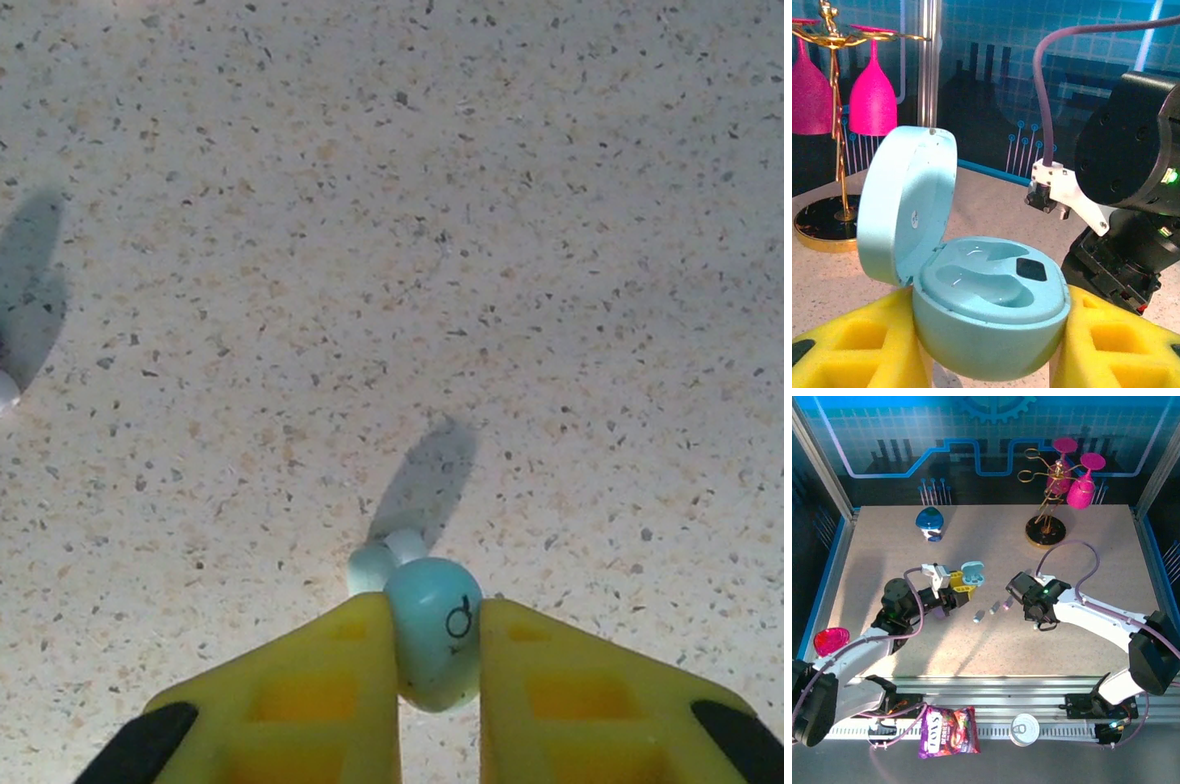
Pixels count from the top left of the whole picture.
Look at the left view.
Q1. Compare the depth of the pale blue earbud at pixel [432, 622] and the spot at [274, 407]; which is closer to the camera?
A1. The nearer one is the pale blue earbud at pixel [432, 622].

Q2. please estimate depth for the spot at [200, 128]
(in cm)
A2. 18.1 cm.

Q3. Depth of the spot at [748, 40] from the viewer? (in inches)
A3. Roughly 7.3 in.

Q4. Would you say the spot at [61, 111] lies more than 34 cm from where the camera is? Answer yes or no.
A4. No

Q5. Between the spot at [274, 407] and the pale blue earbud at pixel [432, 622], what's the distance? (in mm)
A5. I get 106 mm.

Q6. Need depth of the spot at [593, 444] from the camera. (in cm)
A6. 18.3 cm.

